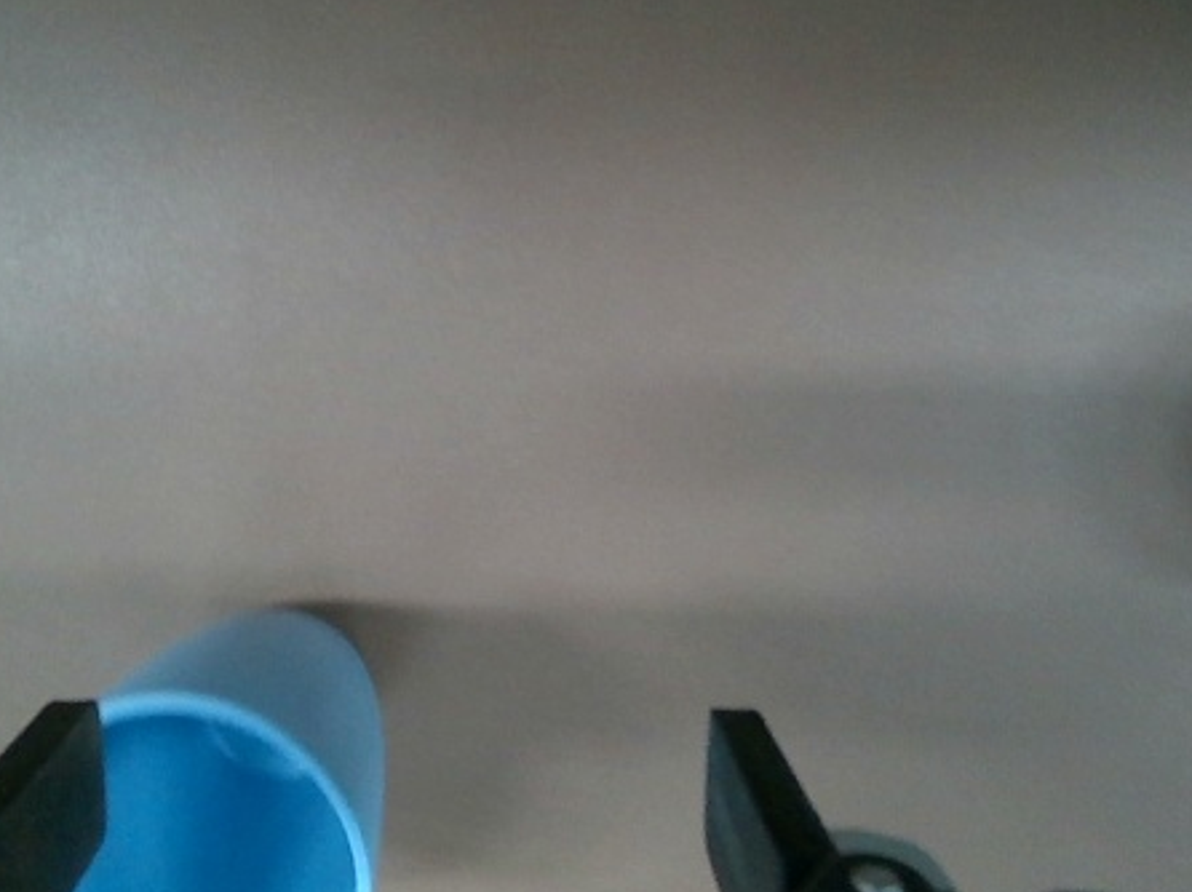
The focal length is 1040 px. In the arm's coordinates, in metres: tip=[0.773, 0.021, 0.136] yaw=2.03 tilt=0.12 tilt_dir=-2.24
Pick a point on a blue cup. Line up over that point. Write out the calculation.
Blue cup: at (228, 885)
Going straight down, the gripper lands at: (465, 558)
Error right in the image ≈ -0.059 m
Error up in the image ≈ -0.075 m
Image right, in the arm's axes = (cos(yaw), sin(yaw)) = (cos(2.03), sin(2.03)) = (-0.443, 0.896)
Image up, in the arm's axes = (-sin(yaw), cos(yaw)) = (-0.896, -0.443)
Move = error right × image right + error up × image up = -0.059 × (-0.443, 0.896) + (-0.075) × (-0.896, -0.443) = (0.093, -0.020) m
Target = tip + move = (0.773, 0.021) + (0.093, -0.020) = (0.866, 0.001) m
Length of the move = √(0.093² + (-0.020)²) = 0.095 m
Lined up before moving (within 0.02 m)? 0.095 ≥ 0.02, so no
